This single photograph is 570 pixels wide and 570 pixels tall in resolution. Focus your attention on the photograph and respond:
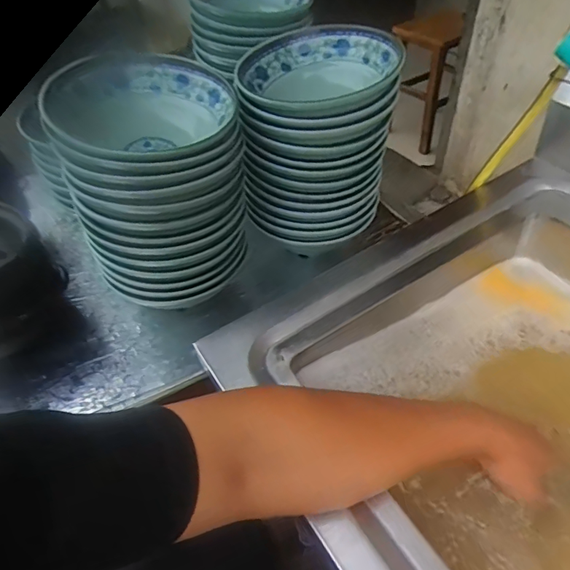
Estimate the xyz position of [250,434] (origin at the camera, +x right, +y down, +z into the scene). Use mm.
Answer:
(-24, 104, 333)

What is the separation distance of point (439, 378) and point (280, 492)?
26.9 cm

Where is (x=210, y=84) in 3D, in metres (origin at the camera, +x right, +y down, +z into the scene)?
(-0.071, -0.189, 0.453)

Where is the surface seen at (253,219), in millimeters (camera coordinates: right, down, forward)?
(-37, -77, 557)

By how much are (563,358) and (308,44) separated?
468 mm

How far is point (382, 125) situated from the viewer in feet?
1.642

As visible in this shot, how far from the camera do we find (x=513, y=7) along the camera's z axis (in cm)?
125.5

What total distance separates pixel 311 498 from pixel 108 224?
0.992ft

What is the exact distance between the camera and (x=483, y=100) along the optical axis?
141.9 centimetres

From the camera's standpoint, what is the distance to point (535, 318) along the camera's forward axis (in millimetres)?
617

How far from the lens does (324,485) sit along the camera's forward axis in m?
0.361

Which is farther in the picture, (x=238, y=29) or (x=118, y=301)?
(x=118, y=301)

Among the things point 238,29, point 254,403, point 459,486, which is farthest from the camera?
point 238,29

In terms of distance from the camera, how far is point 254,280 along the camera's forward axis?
0.640 m

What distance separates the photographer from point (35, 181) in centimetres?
67.5

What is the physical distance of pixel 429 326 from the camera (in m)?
0.600

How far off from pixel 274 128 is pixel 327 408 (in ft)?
0.848

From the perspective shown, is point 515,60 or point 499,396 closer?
point 499,396

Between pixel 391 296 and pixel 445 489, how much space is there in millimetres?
205

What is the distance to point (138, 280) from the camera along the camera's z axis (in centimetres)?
50.4

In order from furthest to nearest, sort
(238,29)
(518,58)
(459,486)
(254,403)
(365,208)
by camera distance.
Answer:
(518,58)
(365,208)
(238,29)
(459,486)
(254,403)

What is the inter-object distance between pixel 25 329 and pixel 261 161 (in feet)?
1.007

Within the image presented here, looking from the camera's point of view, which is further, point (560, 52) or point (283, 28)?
point (283, 28)
